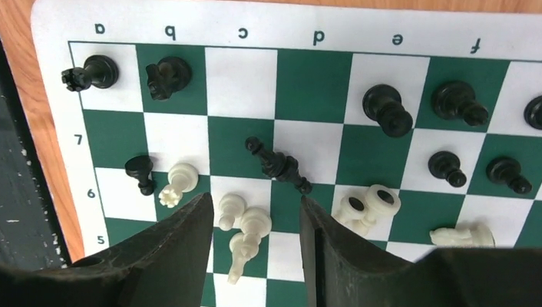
The actual distance between the surface at (130,259) and the surface at (470,58) is close to 0.168 m.
The actual distance between the surface at (140,189) and the surface at (521,179) is close to 0.204 m.
The actual distance between the surface at (84,188) and the surface at (80,233) is close to 0.039 m.
In this image, the depth of the surface at (84,188) is roughly 0.209 m.
Looking through the camera, the surface at (80,233) is about 0.225 m away.
Of the surface at (521,179) and the surface at (130,259), the one in front from the camera's view is the surface at (130,259).
